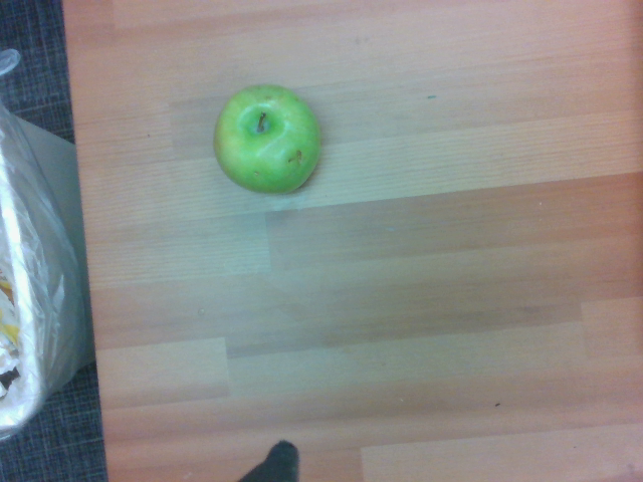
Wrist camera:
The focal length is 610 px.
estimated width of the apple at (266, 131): 6.8 centimetres.
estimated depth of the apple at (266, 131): 38.2 centimetres.
